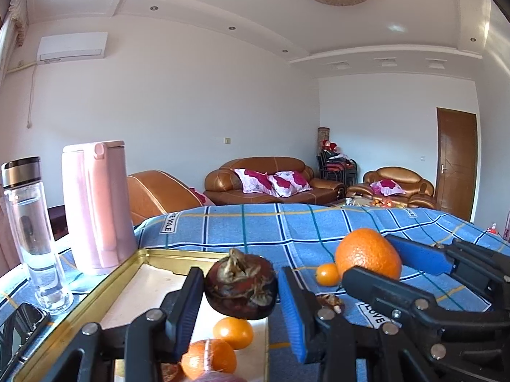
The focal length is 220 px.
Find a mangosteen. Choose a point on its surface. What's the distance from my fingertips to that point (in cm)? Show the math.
Where the fingertips would meet: pixel (239, 274), depth ≈ 13.1 cm
Mangosteen: pixel (241, 286), depth ≈ 11.0 cm
Forward = object depth - fingertip depth = 11.0 - 13.1 = -2.1 cm
Right of the fingertips ≈ 0.1 cm
Down from the fingertips ≈ 0.1 cm
Distance = √(forward² + right² + down²) = √((-2.1)² + 0.1² + 0.1²) = 2.1 cm
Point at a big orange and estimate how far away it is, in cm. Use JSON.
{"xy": [368, 256], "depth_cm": 10.6}
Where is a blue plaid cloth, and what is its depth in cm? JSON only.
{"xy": [283, 230], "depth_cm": 44.5}
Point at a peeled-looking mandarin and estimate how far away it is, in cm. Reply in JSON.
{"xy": [209, 361], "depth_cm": 13.9}
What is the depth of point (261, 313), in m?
0.108
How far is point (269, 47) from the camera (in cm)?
288.4
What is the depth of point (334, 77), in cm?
374.6
